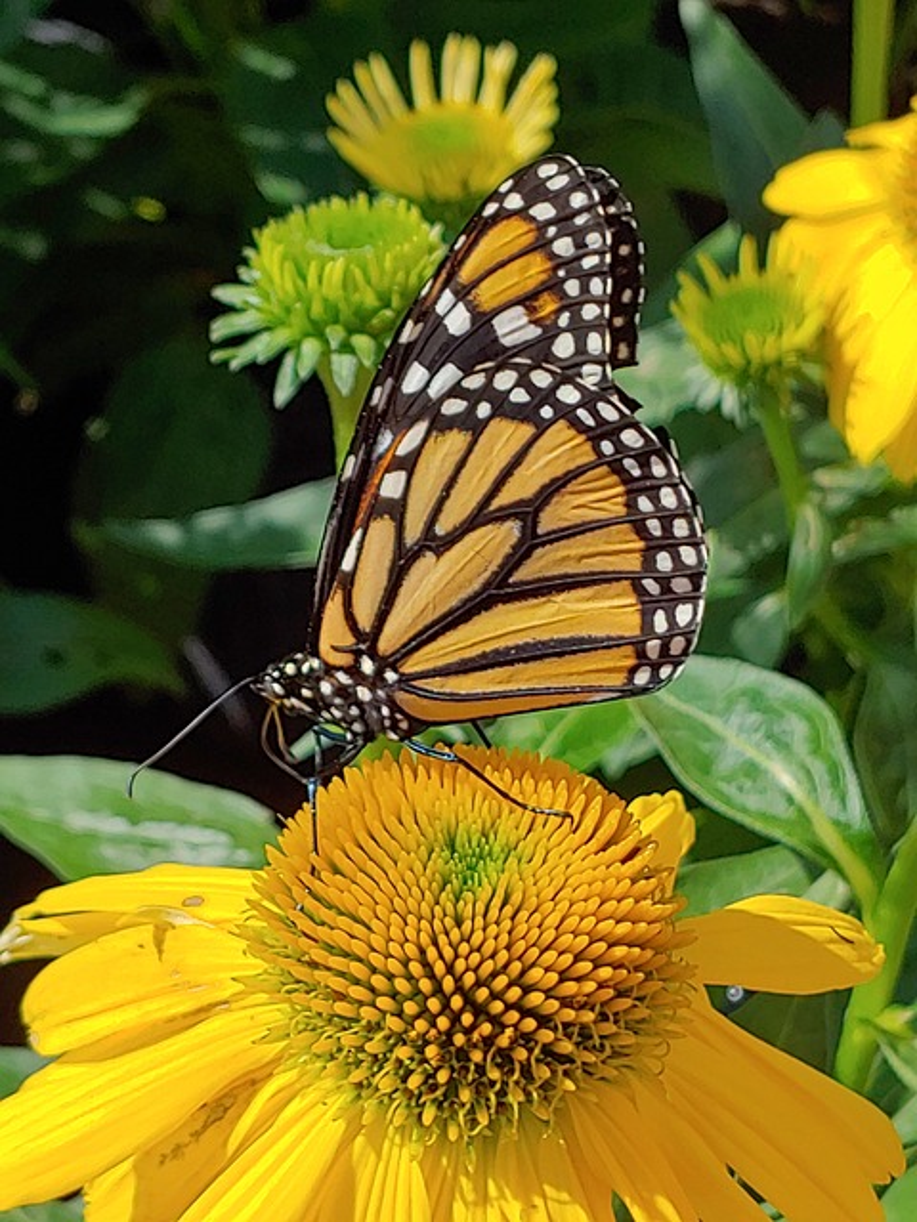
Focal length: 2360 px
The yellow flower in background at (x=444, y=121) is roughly 27mm across.
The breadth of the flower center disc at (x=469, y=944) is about 36mm.
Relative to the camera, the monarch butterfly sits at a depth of 230mm.
